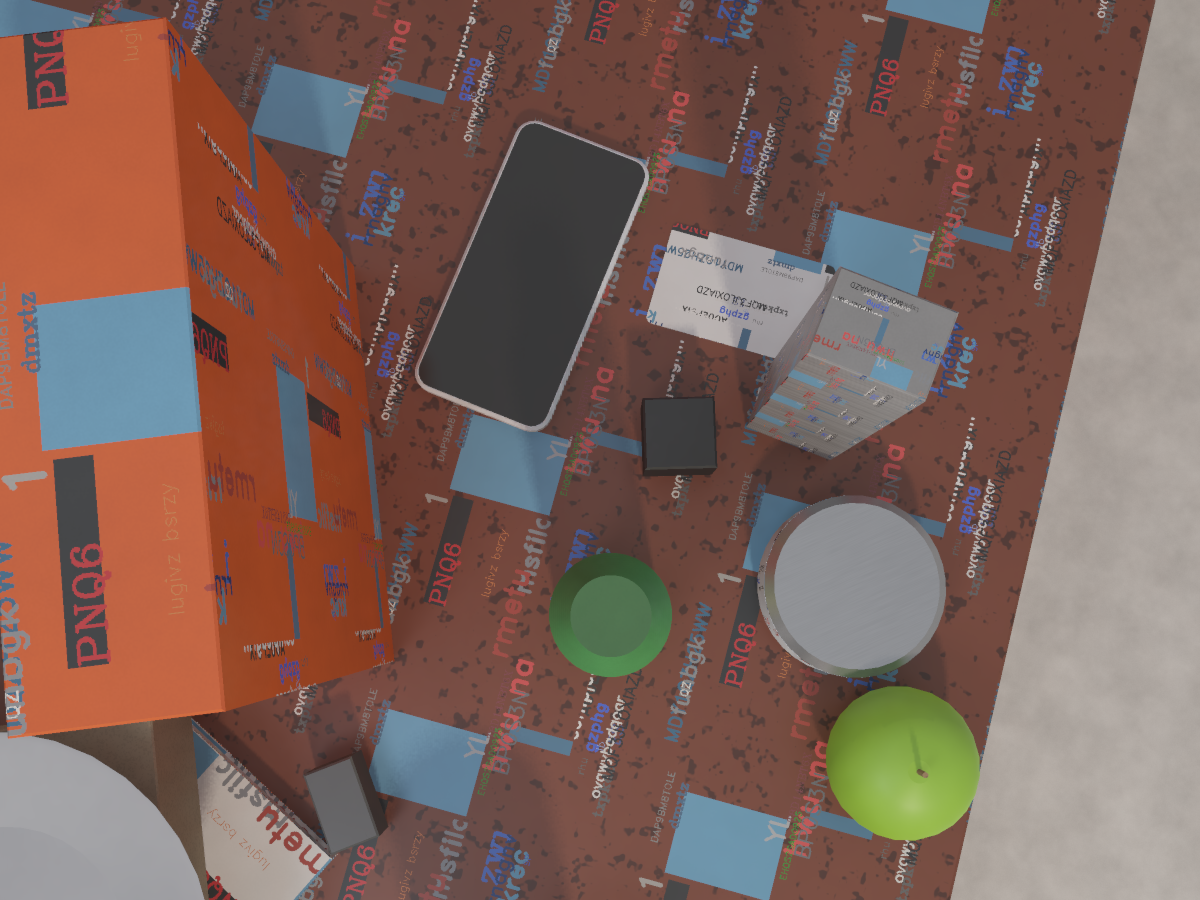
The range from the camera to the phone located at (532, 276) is 61.3 cm.
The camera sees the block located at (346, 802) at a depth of 56.5 cm.
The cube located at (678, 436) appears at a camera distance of 57.6 cm.
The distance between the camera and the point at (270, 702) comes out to 59.6 cm.
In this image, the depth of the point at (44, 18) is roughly 63.9 cm.
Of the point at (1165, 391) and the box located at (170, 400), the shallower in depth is the box located at (170, 400).
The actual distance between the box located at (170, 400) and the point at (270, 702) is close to 29.2 cm.
